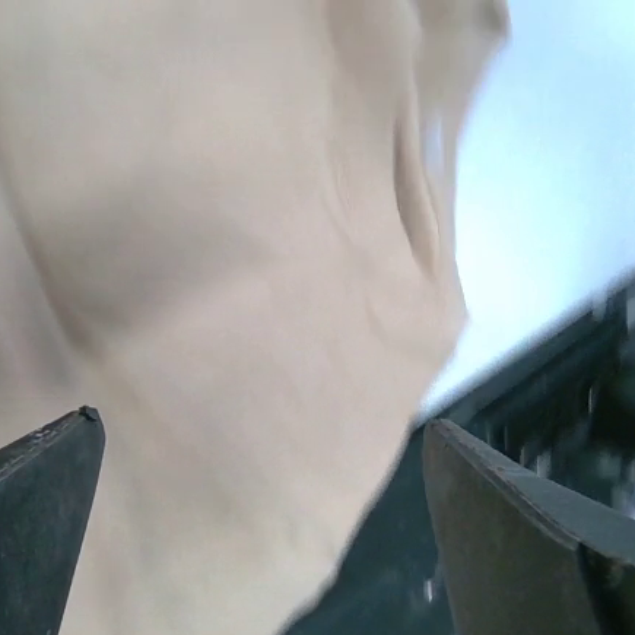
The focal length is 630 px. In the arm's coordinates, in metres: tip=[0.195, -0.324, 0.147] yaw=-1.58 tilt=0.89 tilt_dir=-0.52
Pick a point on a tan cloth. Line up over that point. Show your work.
Tan cloth: pixel (31, 208)
Spot straight below the gripper: (102, 357)
Error right in the picture ≈ -0.027 m
Error up in the picture ≈ 0.060 m
Picture right, in the arm's axes = (cos(yaw), sin(yaw)) = (cos(-1.58), sin(-1.58)) = (-0.009, -1.000)
Picture up, in the arm's axes = (-sin(yaw), cos(yaw)) = (1.000, -0.009)
Move = error right × picture right + error up × picture up = -0.027 × (-0.009, -1.000) + 0.060 × (1.000, -0.009) = (0.060, 0.026) m
New position = tip + move = (0.195, -0.324) + (0.060, 0.026) = (0.255, -0.298) m
Distance to move = √(0.060² + 0.026²) = 0.065 m
Lined up already (within 0.02 m)? 0.065 ≥ 0.02, so no
